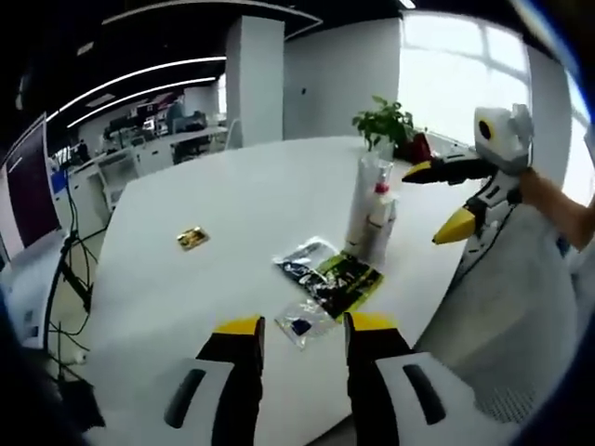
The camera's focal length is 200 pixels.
[request] I'd like the distance from the camera to the white tube at <364, 200>. Answer in cm. Return JSON.
[reply] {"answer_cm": 28.7}
[request] What's the distance from my viewpoint to the potted plant at <386, 123>? Answer in cm. Return JSON.
[reply] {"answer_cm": 87.4}
[request] Looking at this photo, what's the depth of the surface at <183, 235>? Answer in cm. Return JSON.
[reply] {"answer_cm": 39.3}
[request] As seen in the photo, which lies farther from the camera: the small pump bottle at <380, 216> or the white table at <232, 204>? Return JSON.
[reply] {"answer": "white table"}
[request] Are the camera and the surface at <418, 83> separated by more than 70 centimetres? Return JSON.
[reply] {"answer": true}
[request] From where this photo was taken, how far away is the surface at <210, 163>? Answer in cm. Return JSON.
[reply] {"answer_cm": 84.4}
[request] How far does the camera sit from the surface at <247, 78>? Answer in cm. Return JSON.
[reply] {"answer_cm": 217.8}
[request] Guess how far the surface at <148, 158> is from the lens. Answer in cm. Return JSON.
[reply] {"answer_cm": 161.4}
